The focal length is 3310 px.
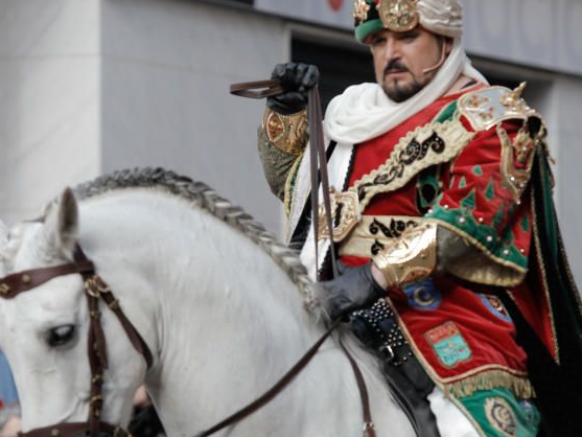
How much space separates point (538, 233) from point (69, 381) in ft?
6.83

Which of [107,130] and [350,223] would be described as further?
[107,130]

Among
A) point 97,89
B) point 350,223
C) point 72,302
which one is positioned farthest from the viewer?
point 97,89

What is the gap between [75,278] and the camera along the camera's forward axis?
26.4 feet

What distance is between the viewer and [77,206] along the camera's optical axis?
803 centimetres

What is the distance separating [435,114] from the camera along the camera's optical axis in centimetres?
954

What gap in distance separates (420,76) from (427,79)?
31 mm

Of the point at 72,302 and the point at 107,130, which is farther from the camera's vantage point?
the point at 107,130

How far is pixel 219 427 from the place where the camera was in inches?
333

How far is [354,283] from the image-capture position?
352 inches

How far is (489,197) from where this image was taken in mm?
9110

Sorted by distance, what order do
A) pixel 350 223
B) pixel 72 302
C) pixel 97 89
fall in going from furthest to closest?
pixel 97 89 > pixel 350 223 > pixel 72 302

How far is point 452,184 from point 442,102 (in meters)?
0.46

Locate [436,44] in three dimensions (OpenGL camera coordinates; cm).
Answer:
(43, 51, -969)

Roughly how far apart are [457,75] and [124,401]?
200 cm

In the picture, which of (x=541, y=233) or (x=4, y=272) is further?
(x=541, y=233)

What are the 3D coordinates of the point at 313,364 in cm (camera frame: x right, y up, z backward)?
(6, -39, -878)

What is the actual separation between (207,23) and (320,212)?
35.0 ft

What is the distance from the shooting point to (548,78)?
25.1 m

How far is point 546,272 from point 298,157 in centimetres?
94

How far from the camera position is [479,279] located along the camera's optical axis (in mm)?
9279

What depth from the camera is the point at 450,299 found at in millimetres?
9415

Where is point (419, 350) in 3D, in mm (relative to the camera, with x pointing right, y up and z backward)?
(355, -365, -9152)
